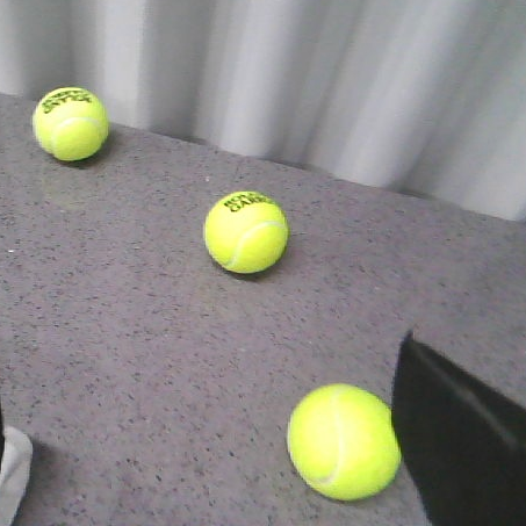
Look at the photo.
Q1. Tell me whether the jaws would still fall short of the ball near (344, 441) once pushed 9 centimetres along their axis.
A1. yep

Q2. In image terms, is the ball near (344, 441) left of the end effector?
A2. nope

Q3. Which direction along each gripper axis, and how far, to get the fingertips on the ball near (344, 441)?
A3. 8.5 centimetres right; 15.5 centimetres down; 16.8 centimetres forward

